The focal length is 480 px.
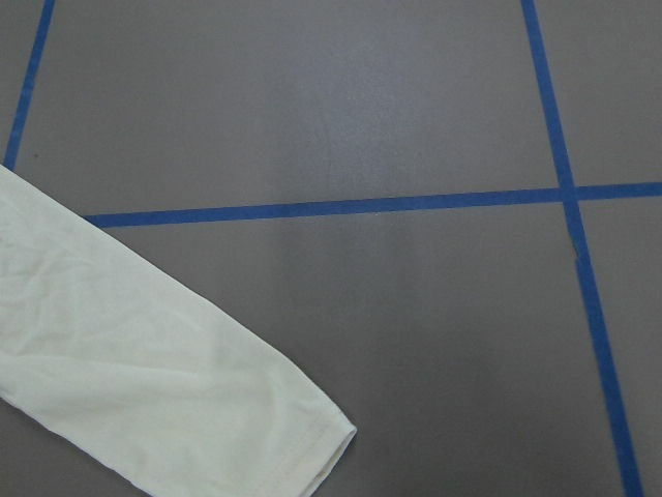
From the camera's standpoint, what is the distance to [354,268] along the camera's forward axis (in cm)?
31.0

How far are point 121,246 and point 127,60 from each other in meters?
0.161

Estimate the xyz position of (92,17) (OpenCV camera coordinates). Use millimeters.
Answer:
(-203, -194, 403)

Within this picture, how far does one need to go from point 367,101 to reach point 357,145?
37mm

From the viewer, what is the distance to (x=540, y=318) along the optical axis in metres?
0.290

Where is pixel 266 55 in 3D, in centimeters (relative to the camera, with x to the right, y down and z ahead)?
(-5.2, -15.0, 37.5)

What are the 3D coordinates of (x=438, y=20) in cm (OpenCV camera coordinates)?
(8.3, -17.7, 37.3)

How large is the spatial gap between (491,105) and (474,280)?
0.433 ft

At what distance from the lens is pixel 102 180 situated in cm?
34.7

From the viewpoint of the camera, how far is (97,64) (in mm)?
385

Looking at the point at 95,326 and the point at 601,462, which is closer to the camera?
the point at 601,462

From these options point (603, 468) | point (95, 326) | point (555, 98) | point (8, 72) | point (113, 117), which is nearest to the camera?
point (603, 468)

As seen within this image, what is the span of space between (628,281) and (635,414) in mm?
79

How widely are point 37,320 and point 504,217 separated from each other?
0.314m

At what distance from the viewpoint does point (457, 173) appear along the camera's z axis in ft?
1.073

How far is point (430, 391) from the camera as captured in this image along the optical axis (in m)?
0.281

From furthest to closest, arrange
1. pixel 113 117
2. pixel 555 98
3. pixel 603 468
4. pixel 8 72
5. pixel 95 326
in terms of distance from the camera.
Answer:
pixel 8 72 → pixel 113 117 → pixel 555 98 → pixel 95 326 → pixel 603 468

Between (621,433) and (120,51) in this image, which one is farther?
(120,51)

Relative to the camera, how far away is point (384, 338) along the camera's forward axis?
0.963 feet

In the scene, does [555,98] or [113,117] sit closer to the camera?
[555,98]

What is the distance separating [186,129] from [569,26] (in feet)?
0.982

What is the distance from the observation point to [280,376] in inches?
11.31

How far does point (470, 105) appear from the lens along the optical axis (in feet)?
1.131
